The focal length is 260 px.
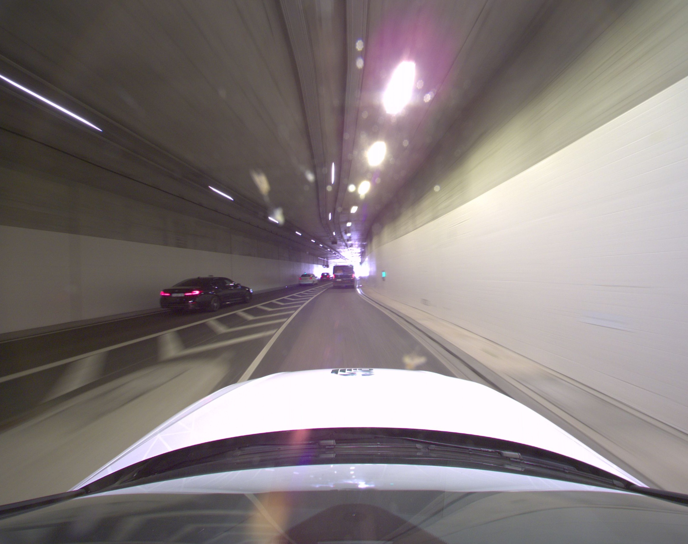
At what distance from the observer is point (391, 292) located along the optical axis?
1392 centimetres

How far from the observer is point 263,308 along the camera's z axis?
37.4ft

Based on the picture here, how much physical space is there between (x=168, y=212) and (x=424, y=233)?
42.3ft

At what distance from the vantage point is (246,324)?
793 centimetres

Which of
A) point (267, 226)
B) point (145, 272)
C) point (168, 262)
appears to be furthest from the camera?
point (267, 226)

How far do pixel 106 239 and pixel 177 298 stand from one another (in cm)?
410

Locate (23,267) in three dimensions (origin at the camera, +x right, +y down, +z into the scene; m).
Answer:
(-9.69, -0.07, 7.68)

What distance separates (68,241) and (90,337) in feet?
15.1

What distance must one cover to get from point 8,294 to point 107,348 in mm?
5030

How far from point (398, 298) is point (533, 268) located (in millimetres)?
8749

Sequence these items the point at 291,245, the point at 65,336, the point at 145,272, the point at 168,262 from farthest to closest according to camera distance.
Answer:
the point at 291,245 > the point at 168,262 > the point at 145,272 > the point at 65,336

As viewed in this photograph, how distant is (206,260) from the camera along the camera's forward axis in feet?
53.3

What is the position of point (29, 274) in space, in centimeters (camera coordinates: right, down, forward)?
(-968, 13, 779)

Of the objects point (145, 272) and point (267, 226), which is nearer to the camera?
point (145, 272)

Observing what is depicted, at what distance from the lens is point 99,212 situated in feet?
32.6

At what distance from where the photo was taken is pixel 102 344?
581 centimetres

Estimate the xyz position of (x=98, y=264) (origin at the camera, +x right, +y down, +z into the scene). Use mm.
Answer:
(-9519, -229, 9807)

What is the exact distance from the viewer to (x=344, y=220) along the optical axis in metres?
18.1

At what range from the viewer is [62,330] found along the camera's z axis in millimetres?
7558

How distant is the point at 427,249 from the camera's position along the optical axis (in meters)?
8.70

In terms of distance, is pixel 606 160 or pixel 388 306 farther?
pixel 388 306

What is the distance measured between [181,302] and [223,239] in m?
9.93

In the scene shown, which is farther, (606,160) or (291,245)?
(291,245)
